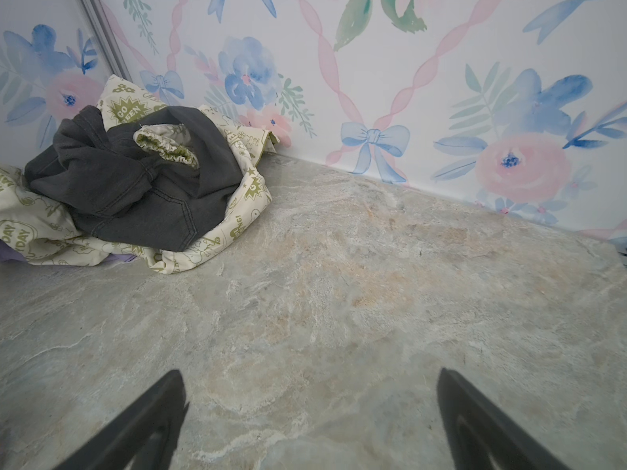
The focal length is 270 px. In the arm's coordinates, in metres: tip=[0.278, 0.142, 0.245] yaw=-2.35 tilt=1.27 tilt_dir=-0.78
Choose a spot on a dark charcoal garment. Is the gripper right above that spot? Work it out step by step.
Dark charcoal garment: at (138, 198)
Spot straight below the gripper: below the picture
Offset right in the picture ≈ -0.232 m
Offset up in the picture ≈ 0.261 m
Picture right, in the arm's axes = (cos(yaw), sin(yaw)) = (cos(-2.35), sin(-2.35)) = (-0.703, -0.711)
Picture up, in the arm's axes = (-sin(yaw), cos(yaw)) = (0.711, -0.703)
Move = offset right * picture right + offset up * picture up = -0.232 * (-0.703, -0.711) + 0.261 * (0.711, -0.703) = (0.349, -0.019) m
Target = tip + move = (0.278, 0.142) + (0.349, -0.019) = (0.627, 0.123) m
Length of the move = sqrt(0.349^2 + (-0.019)^2) = 0.350 m
Lined up (within 0.02 m)? 0.350 >= 0.02, so no
